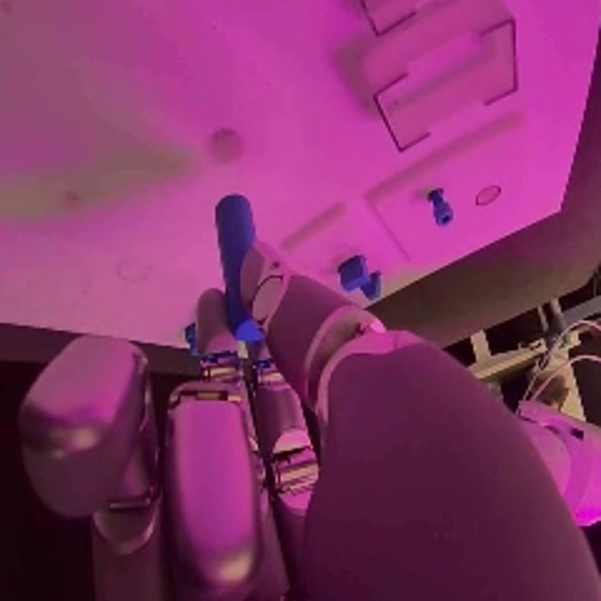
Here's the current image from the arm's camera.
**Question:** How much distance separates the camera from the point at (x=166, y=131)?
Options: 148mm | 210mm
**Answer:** 148mm

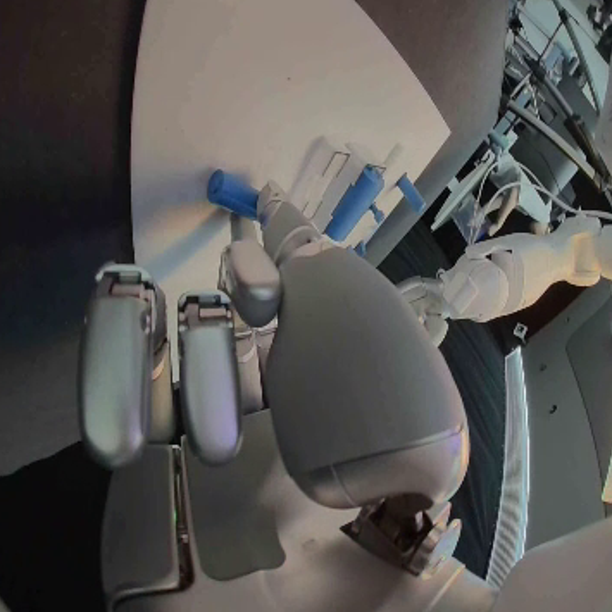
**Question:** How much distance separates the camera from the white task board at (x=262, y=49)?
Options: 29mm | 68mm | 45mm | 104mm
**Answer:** 68mm

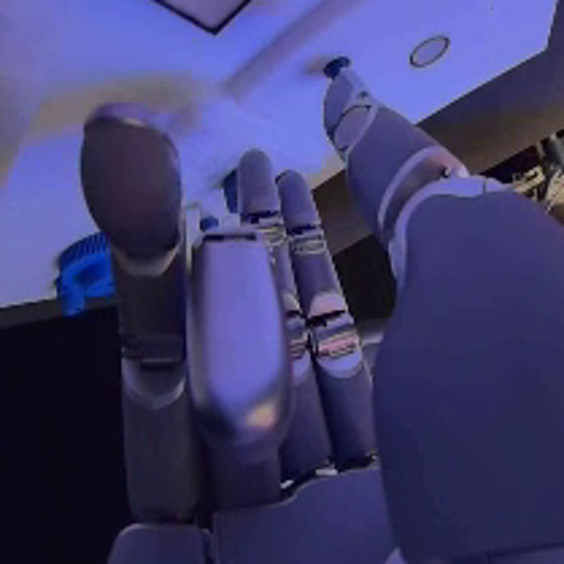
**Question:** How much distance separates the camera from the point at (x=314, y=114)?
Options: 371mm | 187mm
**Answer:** 187mm

